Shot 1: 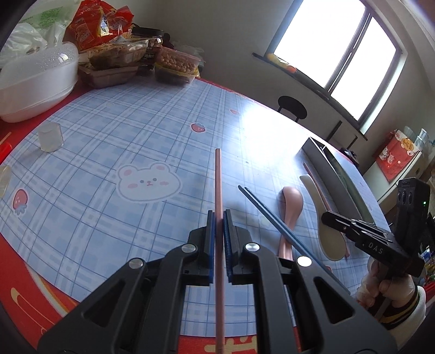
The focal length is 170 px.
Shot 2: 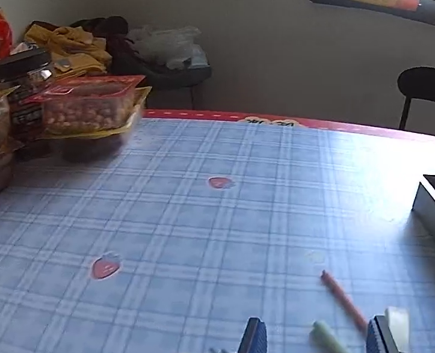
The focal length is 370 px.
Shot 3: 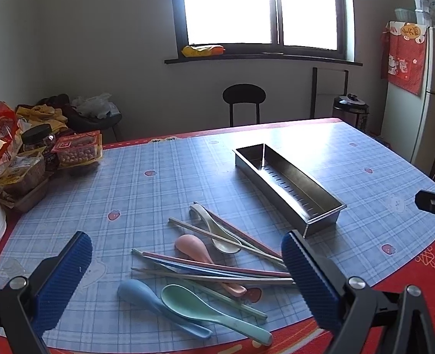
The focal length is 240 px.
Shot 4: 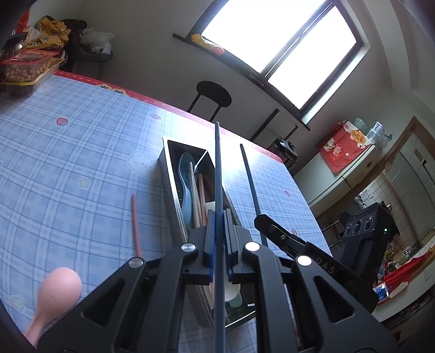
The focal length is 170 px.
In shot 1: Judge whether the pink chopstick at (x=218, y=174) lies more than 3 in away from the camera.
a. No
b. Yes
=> b
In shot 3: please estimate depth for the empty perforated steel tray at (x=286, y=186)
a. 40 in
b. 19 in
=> b
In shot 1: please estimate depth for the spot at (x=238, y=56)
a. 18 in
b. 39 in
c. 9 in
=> b
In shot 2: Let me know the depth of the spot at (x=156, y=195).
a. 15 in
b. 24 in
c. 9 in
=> a
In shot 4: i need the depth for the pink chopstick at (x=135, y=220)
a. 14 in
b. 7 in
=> b
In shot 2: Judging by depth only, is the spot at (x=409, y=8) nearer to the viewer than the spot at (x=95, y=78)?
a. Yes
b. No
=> b
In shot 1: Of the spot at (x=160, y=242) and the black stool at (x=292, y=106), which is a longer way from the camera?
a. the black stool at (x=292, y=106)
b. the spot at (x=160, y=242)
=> a
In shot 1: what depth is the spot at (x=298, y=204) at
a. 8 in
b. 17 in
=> a
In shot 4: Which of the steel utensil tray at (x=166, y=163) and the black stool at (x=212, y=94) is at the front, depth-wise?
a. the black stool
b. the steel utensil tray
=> b
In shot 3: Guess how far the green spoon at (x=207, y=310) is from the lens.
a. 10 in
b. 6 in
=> a
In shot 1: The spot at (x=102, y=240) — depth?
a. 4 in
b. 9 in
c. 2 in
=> a
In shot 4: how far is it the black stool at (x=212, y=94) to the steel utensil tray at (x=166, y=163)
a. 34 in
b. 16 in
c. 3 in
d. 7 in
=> a
